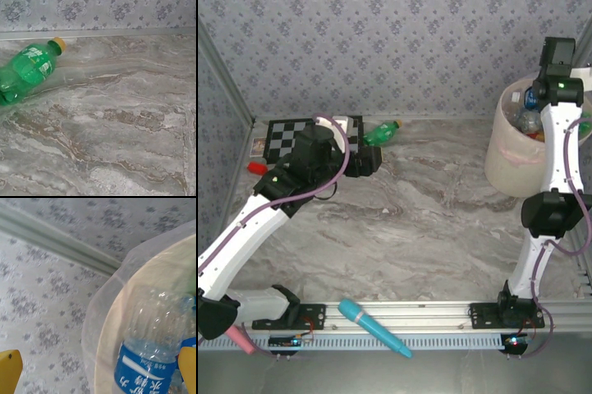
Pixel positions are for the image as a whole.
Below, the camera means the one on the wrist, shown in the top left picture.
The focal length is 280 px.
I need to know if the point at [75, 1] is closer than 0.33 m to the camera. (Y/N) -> N
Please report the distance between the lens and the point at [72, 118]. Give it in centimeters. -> ~49 cm
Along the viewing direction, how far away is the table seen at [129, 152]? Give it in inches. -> ~19 in
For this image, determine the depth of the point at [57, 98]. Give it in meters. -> ~0.51 m
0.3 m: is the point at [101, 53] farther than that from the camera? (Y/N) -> Y
